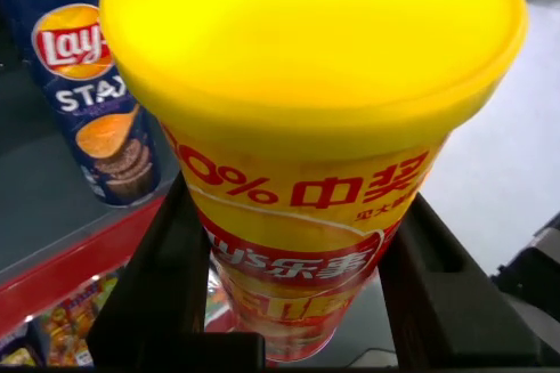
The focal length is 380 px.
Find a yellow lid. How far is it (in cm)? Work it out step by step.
Pixel: (300, 59)
Edge pixels: (116, 60), (511, 60)
Apparent span = 511 − 116 = 395 px
True span ≈ 5.2 cm
Depth = focal length × true span / apparent span = 380 × 5.2 / 395 = 5.0 cm
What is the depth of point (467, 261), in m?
0.077
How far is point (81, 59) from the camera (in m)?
0.229
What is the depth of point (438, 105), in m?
0.044
